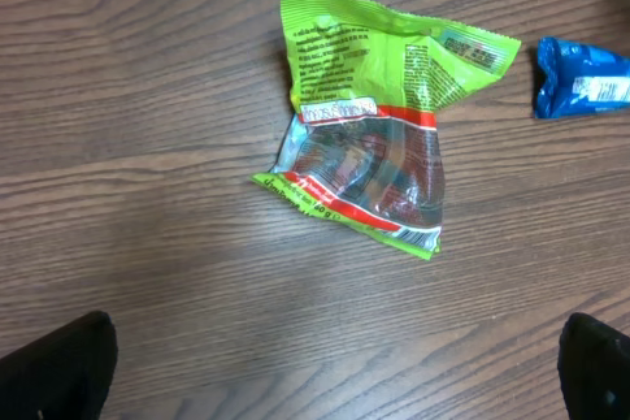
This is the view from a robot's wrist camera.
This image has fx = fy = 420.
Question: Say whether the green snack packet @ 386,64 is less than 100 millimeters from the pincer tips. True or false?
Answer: False

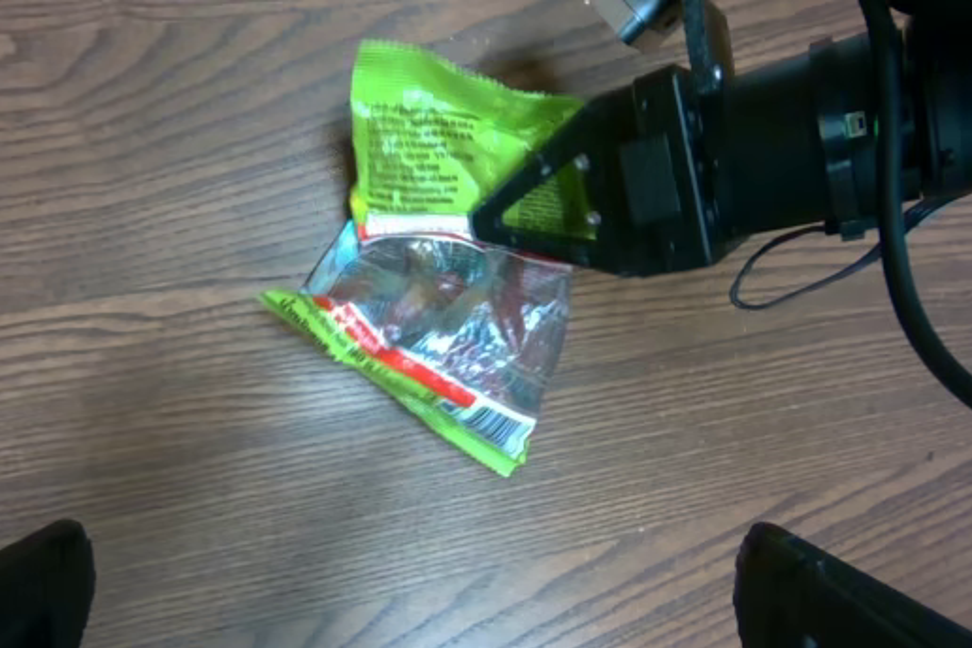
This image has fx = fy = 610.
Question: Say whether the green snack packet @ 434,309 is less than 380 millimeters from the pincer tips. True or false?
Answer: True

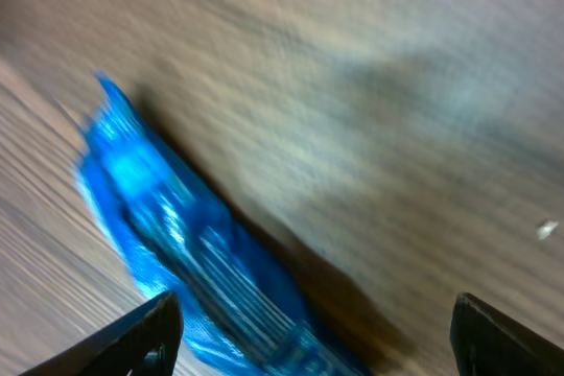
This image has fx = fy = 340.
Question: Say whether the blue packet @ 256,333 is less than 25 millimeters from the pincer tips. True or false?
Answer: False

